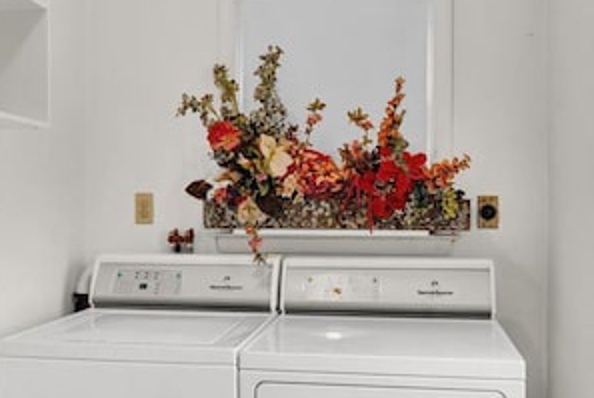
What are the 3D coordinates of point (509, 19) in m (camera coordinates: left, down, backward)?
(-0.70, -0.60, -2.85)

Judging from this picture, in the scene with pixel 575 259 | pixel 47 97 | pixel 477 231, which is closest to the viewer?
pixel 47 97

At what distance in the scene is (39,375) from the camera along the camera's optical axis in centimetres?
200

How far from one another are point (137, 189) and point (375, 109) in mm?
892

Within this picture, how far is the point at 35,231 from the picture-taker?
2.49 meters

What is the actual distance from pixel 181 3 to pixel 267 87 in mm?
858

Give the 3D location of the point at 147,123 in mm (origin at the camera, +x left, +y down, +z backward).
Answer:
(549, -276, -2946)

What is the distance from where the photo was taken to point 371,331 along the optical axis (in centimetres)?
233

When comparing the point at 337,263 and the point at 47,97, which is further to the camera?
the point at 337,263

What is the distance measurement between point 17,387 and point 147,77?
1.34 m

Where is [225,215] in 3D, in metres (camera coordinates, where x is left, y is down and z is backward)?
(0.25, 0.06, -2.82)

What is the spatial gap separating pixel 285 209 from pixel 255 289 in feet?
0.94

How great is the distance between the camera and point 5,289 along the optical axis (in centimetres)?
228

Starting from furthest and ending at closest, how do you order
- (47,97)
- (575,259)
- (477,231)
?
(477,231)
(575,259)
(47,97)

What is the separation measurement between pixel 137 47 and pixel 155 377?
1429mm

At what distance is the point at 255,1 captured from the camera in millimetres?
2968

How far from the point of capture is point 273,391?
6.37 feet

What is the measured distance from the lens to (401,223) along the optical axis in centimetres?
277

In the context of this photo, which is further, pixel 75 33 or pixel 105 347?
pixel 75 33

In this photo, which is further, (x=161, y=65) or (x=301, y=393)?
(x=161, y=65)

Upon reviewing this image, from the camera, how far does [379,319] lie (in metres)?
2.56

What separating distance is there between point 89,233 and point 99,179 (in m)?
0.20

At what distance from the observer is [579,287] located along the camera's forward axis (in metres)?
2.26
